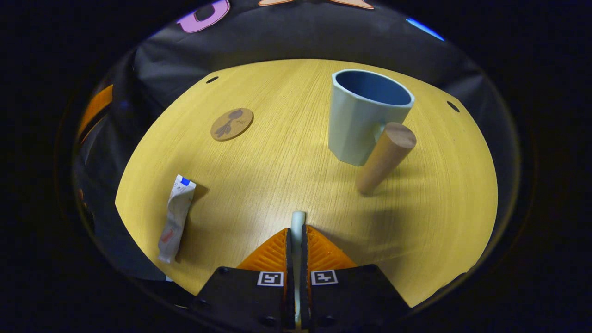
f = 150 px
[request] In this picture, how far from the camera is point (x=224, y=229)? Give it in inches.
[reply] about 5.9 inches
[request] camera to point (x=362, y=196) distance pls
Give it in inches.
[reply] about 5.9 inches
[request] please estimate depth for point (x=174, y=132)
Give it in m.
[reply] about 0.261 metres
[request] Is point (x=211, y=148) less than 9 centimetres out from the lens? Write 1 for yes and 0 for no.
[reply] 0
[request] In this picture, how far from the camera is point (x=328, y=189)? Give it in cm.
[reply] about 15.8 centimetres
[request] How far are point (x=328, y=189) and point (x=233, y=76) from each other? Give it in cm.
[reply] about 49.3 centimetres
